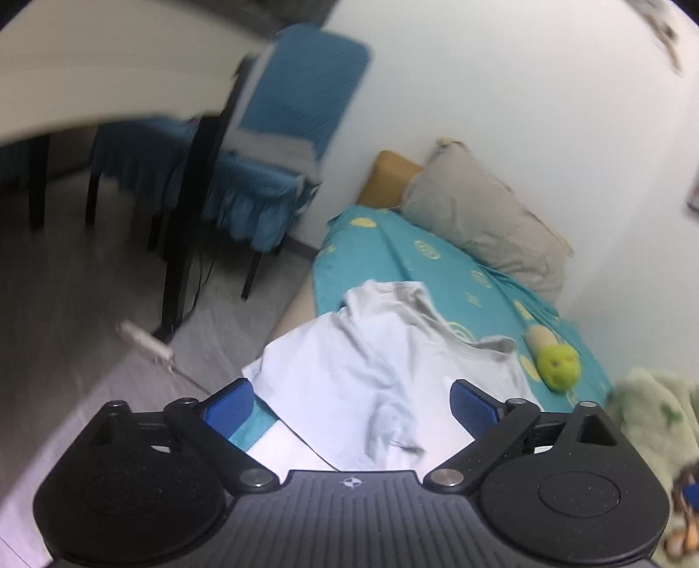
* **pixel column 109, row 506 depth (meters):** 0.039
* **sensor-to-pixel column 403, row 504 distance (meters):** 0.052
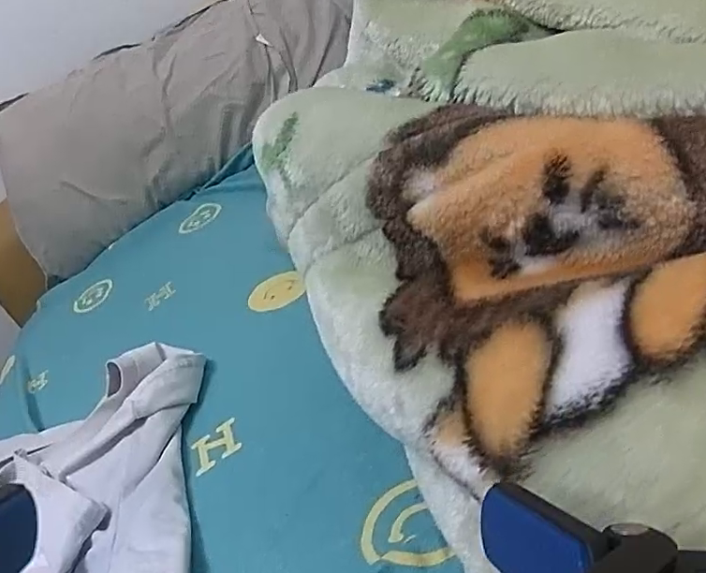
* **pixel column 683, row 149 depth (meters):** 0.189
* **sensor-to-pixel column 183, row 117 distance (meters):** 1.079
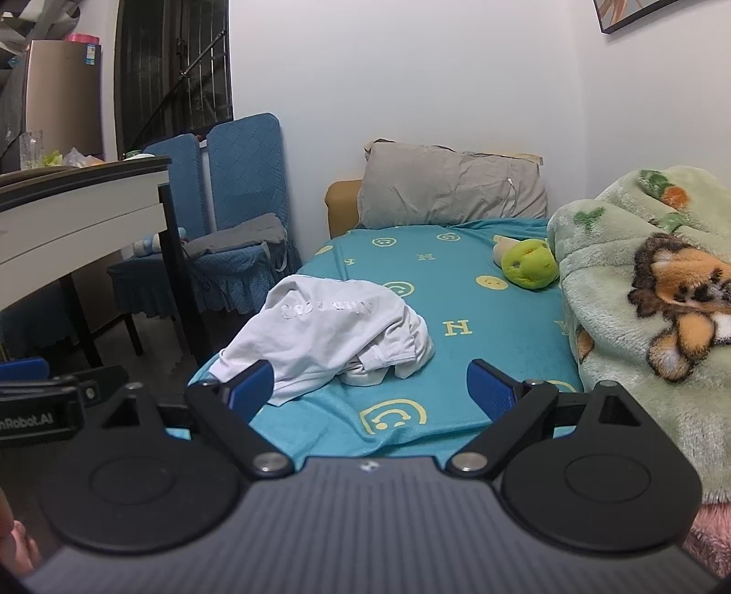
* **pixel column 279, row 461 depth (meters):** 0.056
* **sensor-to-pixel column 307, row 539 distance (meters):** 0.038
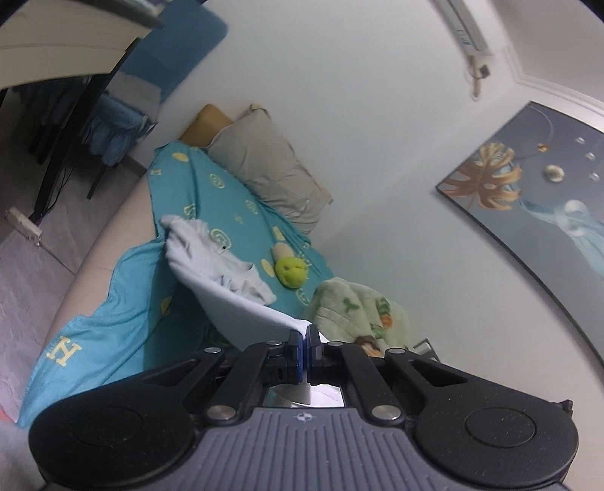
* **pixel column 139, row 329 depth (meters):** 0.386
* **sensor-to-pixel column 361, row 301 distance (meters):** 0.793
